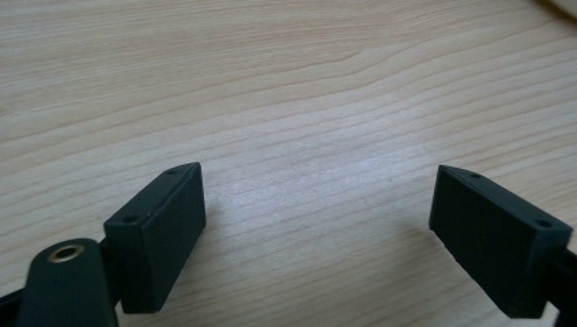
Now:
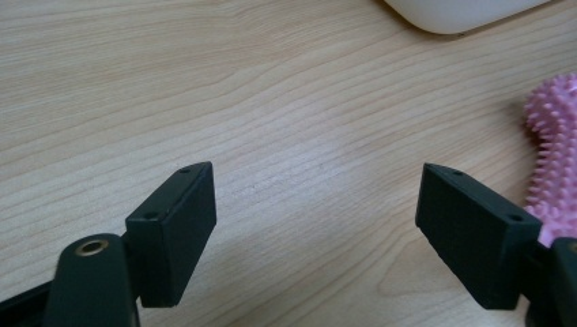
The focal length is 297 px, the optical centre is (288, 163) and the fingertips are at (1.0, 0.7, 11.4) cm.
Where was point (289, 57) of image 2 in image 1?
[420, 40]
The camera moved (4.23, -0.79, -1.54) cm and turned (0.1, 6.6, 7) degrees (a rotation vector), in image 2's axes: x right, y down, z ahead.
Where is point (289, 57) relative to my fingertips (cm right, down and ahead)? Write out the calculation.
Same point in image 1: (420, 40)
Lens distortion: small
With the camera's turn undone = (420, 40) rotated by (-0.1, -6.6, -7) degrees = (366, 33)
Disparity in x = 366 - 289 = 77 px
Pixels from centre = 366 - 288 = 78 px
Depth = (focal length · move right - pixels from centre · move ahead) / disparity = (297 · 4.23 - 78 · (-1.54)) / 77 = (1256.31 - (-120.12)) / 77 = 1376.43 / 77 = 17.9 cm
Right of the camera = (x - centre x) · depth / focal length = (289 - 288) · 17.9 / 297 = 0.1 cm
Down from the camera = (y - centre y) · depth / focal length = (57 - 163) · 17.9 / 297 = -6.4 cm
Offset = (right, down, depth) - fingertips = (0.1, -6.4, 17.9) - (1.0, 0.7, 11.4) = (-0.9, -7.1, 6.5) cm
Between the fingers? no
